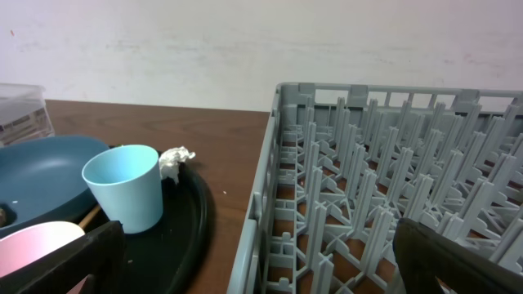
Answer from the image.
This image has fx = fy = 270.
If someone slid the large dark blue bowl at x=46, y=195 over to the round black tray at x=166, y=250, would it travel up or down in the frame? down
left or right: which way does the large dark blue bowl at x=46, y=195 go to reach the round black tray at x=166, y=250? right
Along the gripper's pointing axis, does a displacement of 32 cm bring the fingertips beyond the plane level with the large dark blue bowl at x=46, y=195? yes
